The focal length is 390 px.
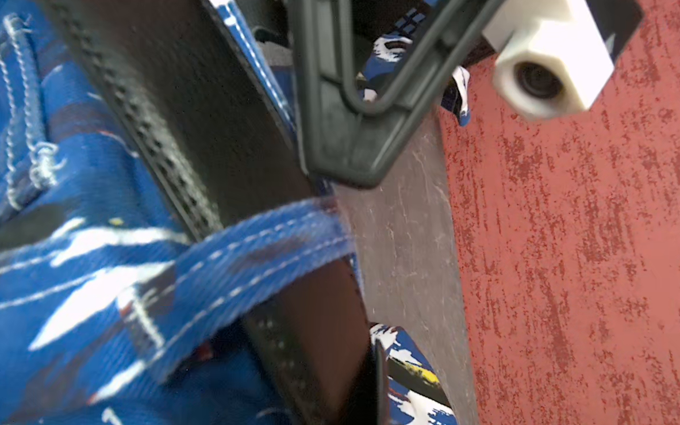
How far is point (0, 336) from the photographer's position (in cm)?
6.2

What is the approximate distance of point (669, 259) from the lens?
432 millimetres

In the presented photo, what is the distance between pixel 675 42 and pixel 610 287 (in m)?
0.283

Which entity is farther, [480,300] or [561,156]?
[480,300]

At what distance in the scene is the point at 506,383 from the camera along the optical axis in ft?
1.763

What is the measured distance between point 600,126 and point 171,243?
586 mm

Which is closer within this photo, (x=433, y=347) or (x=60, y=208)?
(x=60, y=208)

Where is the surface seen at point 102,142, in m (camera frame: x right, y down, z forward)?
(-0.045, -0.012, 0.075)

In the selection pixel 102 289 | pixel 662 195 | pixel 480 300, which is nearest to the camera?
pixel 102 289

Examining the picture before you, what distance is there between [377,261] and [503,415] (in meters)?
0.293

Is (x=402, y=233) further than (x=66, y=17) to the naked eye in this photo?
Yes

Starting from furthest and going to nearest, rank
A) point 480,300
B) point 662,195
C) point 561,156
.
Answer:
point 480,300, point 561,156, point 662,195

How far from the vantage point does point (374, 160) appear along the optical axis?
0.082 meters

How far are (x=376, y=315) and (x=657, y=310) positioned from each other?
1.067ft

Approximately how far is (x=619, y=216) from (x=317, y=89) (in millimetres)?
535

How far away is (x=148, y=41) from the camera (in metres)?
0.069

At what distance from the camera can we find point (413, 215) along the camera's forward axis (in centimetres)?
54.1

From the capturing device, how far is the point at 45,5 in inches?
2.51

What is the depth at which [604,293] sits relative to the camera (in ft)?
1.553

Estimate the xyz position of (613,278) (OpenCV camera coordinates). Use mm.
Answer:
(341, 77, 470)

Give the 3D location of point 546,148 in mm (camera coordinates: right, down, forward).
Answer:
(296, -85, 550)

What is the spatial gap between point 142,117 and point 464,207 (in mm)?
611

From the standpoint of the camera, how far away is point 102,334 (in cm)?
6.1
